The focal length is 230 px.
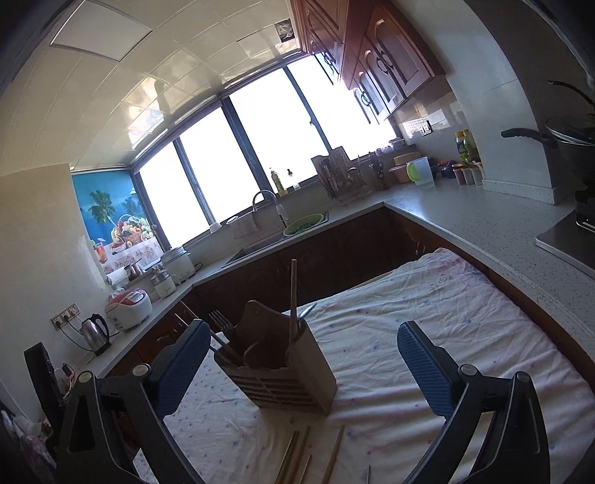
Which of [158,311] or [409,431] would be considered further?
[158,311]

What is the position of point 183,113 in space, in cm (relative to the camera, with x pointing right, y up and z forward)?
(-119.8, 143.9, 176.2)

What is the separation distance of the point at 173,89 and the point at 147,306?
5.421 ft

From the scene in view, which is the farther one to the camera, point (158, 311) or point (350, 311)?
point (158, 311)

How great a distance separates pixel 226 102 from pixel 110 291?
1952 millimetres

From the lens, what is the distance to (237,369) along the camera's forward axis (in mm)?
296

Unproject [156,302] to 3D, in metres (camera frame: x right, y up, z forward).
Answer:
(-1.158, -0.372, 1.534)

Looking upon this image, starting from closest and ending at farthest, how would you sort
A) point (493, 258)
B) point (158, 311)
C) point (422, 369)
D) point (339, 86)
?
1. point (422, 369)
2. point (493, 258)
3. point (158, 311)
4. point (339, 86)

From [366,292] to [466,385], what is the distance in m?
0.494

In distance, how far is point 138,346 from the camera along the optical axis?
911 millimetres

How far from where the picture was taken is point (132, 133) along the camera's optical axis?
1.483 m

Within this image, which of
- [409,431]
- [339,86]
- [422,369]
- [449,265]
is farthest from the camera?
[339,86]

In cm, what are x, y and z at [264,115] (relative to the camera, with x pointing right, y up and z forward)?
(-34.3, 127.8, 178.9)

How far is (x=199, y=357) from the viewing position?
92mm

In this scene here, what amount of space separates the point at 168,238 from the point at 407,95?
8.280 feet

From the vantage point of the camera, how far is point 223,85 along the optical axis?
5.358ft

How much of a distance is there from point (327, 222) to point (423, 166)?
2.097 feet

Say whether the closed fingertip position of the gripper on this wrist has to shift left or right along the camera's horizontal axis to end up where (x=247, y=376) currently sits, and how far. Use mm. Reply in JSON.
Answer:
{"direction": "left", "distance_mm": 81}

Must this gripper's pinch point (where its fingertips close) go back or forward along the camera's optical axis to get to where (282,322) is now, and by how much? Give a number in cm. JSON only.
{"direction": "forward", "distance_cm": 17.7}

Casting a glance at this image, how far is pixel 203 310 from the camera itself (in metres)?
1.542

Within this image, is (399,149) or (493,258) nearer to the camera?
(493,258)

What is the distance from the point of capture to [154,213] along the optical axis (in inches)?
85.00

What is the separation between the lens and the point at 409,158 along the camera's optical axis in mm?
1420

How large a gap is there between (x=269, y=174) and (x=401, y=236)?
132.1 centimetres

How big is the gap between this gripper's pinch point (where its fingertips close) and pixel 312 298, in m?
1.362

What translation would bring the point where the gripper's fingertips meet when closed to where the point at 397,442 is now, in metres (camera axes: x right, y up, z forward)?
(0.113, -0.186, 0.058)

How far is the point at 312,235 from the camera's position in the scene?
133.5 cm
